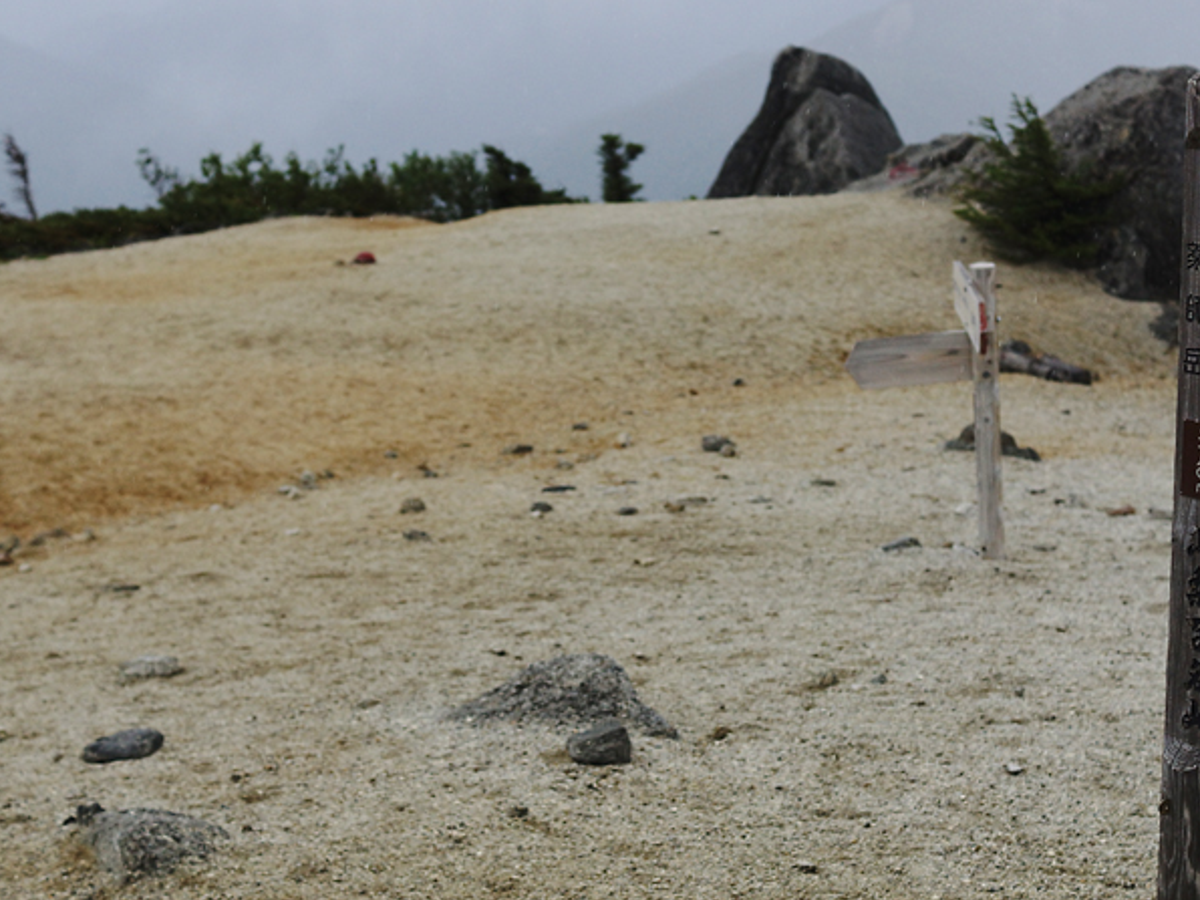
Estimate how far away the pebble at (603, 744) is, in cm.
389.8
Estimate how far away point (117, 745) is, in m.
4.266
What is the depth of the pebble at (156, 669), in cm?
517.6
